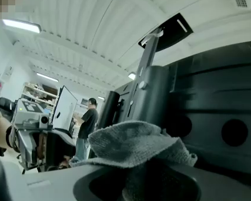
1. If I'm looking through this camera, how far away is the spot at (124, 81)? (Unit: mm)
Roughly 3210 mm.
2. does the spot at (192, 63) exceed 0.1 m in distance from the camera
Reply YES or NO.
YES.
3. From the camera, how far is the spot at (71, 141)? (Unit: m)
Roughly 0.169 m.
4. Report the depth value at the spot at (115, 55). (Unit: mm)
Roughly 2127 mm.
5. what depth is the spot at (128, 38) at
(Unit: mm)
Roughly 1568 mm.
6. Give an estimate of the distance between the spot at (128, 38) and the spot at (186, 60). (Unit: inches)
Roughly 65.6 in.
